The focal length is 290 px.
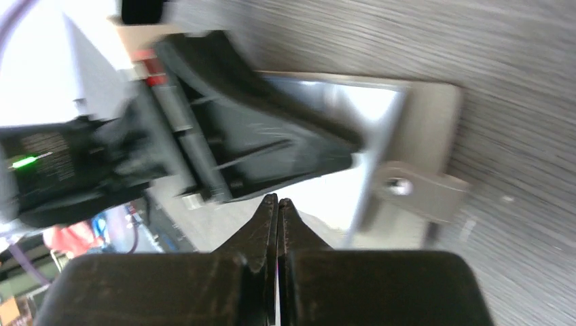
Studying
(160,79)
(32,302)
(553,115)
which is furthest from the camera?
(32,302)

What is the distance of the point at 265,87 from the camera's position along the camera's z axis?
0.18 m

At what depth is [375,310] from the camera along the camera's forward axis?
0.099 ft

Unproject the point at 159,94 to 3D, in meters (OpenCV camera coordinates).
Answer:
(-0.071, -0.041, 0.167)

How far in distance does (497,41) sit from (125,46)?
0.18m

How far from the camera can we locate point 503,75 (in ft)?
0.40

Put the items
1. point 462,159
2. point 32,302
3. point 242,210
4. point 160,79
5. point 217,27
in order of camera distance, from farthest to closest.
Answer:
point 32,302 > point 242,210 > point 217,27 > point 160,79 > point 462,159

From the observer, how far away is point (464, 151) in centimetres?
13.9

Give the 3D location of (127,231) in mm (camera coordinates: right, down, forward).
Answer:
(-378, 156, 703)

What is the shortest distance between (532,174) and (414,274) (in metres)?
0.13

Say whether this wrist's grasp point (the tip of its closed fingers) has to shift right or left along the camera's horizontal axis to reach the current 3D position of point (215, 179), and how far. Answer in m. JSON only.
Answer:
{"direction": "left", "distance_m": 0.037}

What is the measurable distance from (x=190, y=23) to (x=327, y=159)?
204mm

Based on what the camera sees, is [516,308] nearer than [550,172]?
No

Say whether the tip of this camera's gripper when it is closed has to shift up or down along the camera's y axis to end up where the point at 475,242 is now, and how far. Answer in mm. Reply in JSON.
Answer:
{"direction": "down", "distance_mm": 21}

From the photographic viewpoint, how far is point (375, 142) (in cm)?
16.9

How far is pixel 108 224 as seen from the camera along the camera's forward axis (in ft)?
2.84

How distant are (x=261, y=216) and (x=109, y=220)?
2.907 feet

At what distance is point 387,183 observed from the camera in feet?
0.50

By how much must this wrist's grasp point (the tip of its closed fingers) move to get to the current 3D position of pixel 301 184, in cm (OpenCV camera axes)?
(1.6, -0.4, 7.7)

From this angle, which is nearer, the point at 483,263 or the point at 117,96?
the point at 483,263

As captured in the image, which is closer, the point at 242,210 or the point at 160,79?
the point at 160,79

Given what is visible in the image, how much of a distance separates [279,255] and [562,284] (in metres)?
0.14

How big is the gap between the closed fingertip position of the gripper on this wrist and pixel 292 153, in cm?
2.9

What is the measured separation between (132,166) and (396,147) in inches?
7.03

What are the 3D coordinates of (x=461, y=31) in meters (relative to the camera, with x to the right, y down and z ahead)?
(0.077, -0.059, 0.126)

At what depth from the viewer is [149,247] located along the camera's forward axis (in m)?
0.59

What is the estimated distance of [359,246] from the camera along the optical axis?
0.20 m
